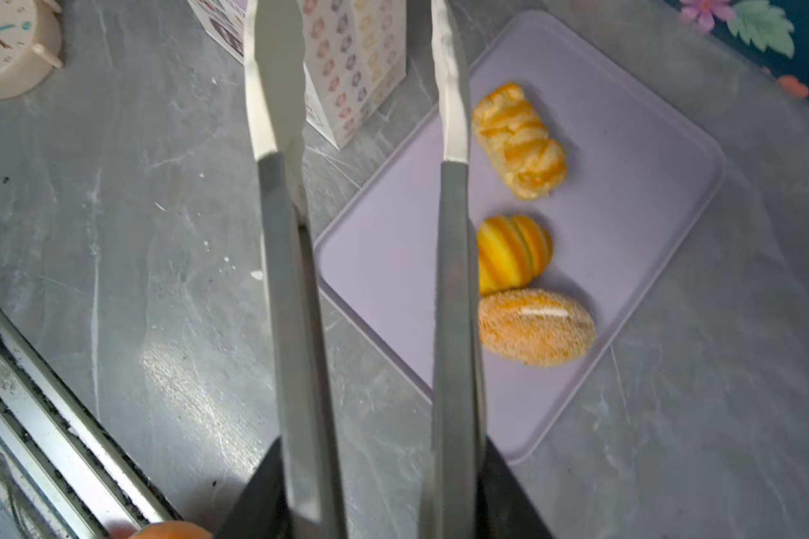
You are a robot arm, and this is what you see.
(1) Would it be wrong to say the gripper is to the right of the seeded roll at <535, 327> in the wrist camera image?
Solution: Yes
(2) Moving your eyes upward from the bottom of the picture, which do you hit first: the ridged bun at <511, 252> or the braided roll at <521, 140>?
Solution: The ridged bun
